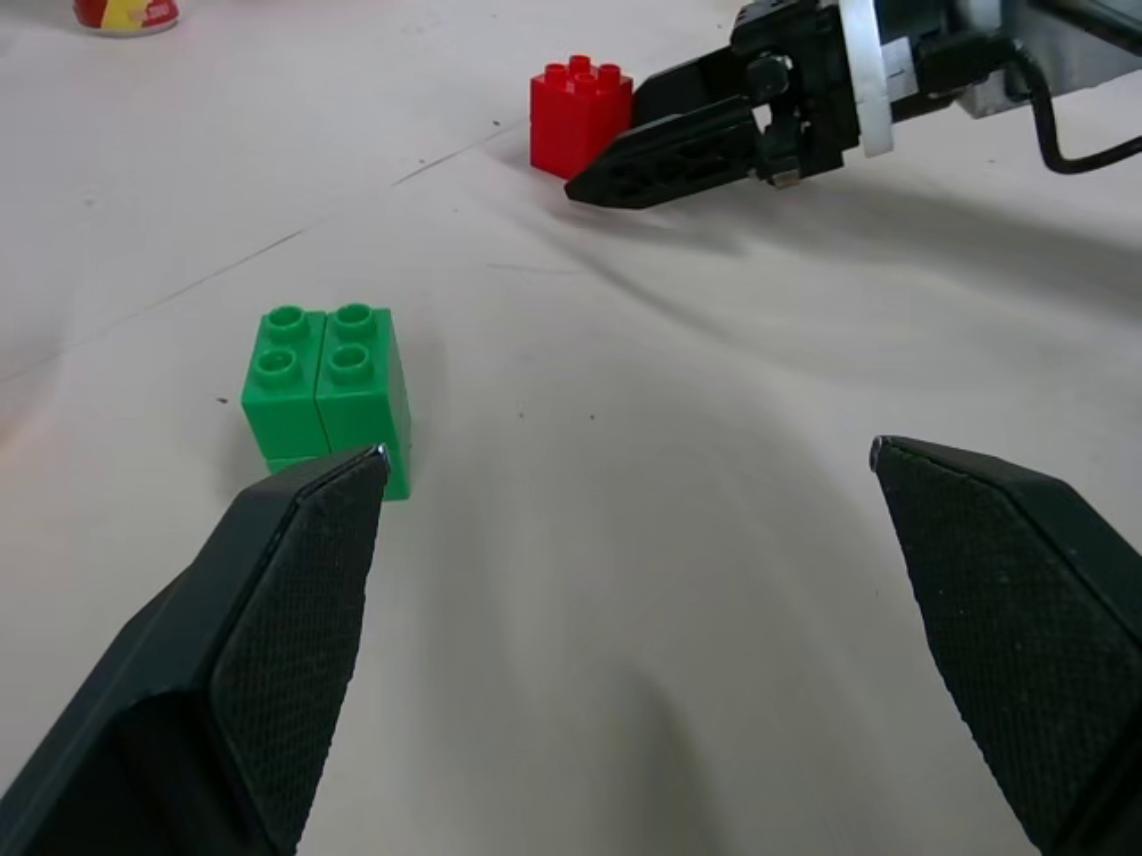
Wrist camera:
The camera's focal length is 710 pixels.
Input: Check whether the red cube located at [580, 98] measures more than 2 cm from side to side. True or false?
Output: True
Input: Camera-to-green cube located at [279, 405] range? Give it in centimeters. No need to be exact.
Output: 16 cm
